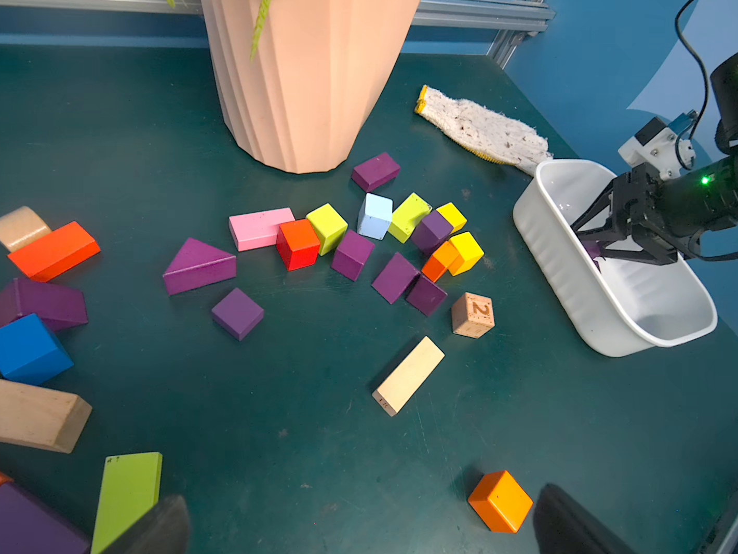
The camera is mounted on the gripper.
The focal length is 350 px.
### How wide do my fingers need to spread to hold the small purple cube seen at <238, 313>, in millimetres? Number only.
33

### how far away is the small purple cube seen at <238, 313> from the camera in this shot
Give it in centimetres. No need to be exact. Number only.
28

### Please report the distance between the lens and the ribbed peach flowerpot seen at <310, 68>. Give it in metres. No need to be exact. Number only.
0.28

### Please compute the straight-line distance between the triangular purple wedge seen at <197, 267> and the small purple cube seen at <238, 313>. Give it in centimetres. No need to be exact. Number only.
5

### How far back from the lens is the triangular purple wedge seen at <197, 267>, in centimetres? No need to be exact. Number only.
28

